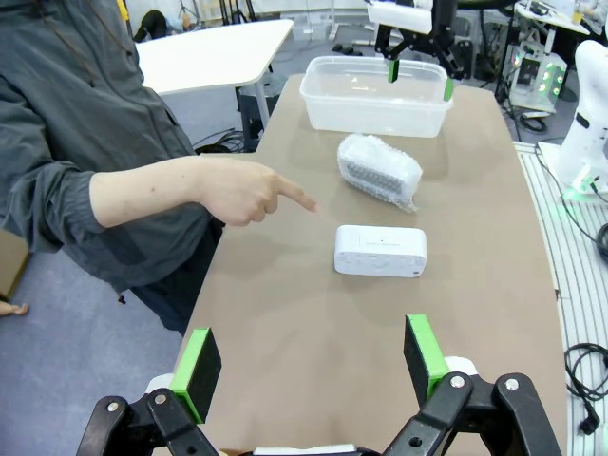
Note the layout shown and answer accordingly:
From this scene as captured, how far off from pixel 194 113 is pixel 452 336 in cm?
264.3

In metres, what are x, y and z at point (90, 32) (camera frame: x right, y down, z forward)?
(-0.328, -0.304, 0.386)

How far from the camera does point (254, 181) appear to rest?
403 mm

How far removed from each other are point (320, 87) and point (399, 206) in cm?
39.0

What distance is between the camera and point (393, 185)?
1.894 ft

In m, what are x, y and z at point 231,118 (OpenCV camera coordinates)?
(-0.567, -0.865, 2.455)

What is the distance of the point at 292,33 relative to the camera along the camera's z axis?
335.7cm

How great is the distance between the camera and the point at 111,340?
145.5 cm

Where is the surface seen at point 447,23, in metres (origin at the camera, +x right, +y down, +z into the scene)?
(0.182, -0.271, 0.362)

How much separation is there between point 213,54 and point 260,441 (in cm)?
121.7

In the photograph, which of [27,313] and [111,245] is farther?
[27,313]

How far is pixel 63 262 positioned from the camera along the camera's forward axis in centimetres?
178.0

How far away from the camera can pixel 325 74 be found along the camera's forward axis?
2.626 feet

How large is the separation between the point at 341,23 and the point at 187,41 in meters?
2.882

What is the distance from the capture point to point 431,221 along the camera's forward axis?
0.589m

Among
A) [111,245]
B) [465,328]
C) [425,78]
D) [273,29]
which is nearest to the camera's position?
[465,328]

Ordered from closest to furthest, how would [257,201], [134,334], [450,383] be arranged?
1. [450,383]
2. [257,201]
3. [134,334]

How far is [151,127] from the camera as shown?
537 millimetres

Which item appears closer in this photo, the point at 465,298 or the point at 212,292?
the point at 465,298

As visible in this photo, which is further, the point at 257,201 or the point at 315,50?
the point at 315,50

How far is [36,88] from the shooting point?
1.104ft

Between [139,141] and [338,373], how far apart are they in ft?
1.562

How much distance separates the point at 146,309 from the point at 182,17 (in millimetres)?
3768
